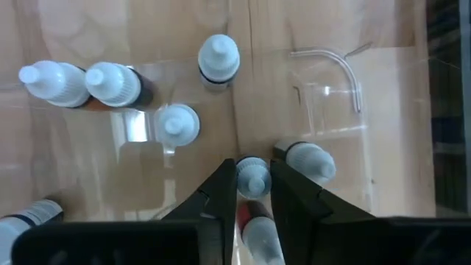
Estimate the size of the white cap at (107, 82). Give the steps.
Actual size ≈ 2.1 cm
Edge pixels: (85, 77), (139, 91)
Size in pixels = √((139 - 85)² + (91 - 77)²) = 56 px
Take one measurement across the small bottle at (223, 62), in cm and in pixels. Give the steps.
Actual size ≈ 1.7 cm
Edge pixels: (198, 62), (239, 62)
Size in pixels = 239 - 198 = 41 px
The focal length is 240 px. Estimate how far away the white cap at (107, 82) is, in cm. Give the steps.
Depth = focal length × actual size / size in pixels = 240 × 2.1 / 56 = 9.0 cm
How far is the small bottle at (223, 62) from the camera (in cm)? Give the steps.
Depth = focal length × actual size / size in pixels = 240 × 1.7 / 41 = 10.0 cm
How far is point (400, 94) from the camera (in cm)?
15.2
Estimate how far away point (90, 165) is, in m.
0.13
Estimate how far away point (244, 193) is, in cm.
9.6
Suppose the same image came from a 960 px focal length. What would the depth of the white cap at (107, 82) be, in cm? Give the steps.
Depth = focal length × actual size / size in pixels = 960 × 2.1 / 56 = 36.0 cm
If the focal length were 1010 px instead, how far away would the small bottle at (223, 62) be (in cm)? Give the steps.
Depth = focal length × actual size / size in pixels = 1010 × 1.7 / 41 = 41.9 cm
